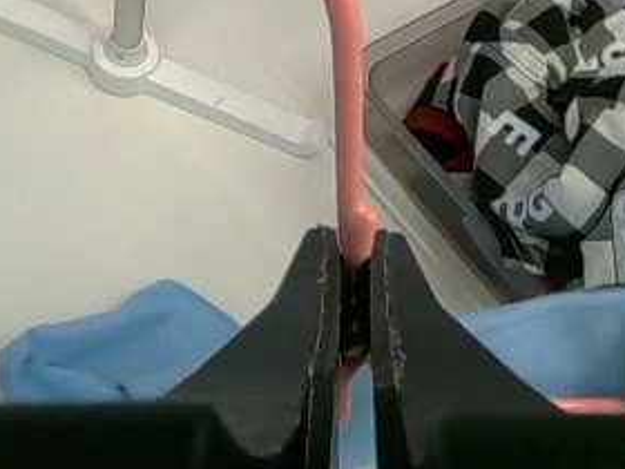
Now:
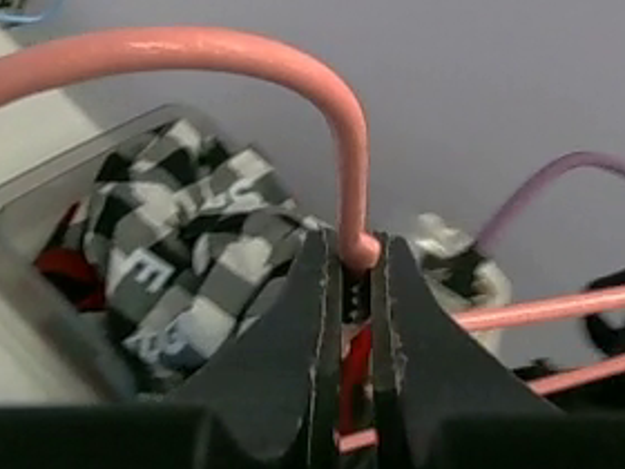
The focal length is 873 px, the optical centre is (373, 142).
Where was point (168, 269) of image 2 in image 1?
[535, 134]
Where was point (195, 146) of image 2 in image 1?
[567, 4]
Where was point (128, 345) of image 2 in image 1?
[494, 207]
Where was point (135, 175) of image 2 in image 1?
[504, 34]
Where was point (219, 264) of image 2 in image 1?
[592, 131]
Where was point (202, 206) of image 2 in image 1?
[573, 69]
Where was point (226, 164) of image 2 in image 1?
[600, 24]
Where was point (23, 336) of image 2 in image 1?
[393, 191]
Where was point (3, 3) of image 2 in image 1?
out of view
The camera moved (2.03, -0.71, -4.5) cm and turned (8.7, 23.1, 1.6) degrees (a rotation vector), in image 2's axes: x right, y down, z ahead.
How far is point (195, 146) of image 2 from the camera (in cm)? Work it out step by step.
Match in image 1: (567, 4)
Lens distortion: small
Corrected for the turn = (567, 4) rotated by (-8.7, -23.1, -1.6) degrees = (207, 140)
Parallax in x = 207 - 195 = 12 px
Pixels from centre = 207 - 373 = -166 px
Depth = (focal length * move right - pixels from centre * move ahead) / parallax = (873 * 2.03 - (-166) * (-4.5)) / 12 = (1772.19 - 747) / 12 = 1025.19 / 12 = 85.4 cm
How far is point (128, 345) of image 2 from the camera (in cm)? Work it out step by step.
Match in image 1: (494, 207)
Lens distortion: small
Corrected for the turn = (494, 207) rotated by (-8.7, -23.1, -1.6) degrees = (137, 350)
Parallax in x = 137 - 128 = 9 px, too small to triangulate
Estimated depth: about 69.6 cm
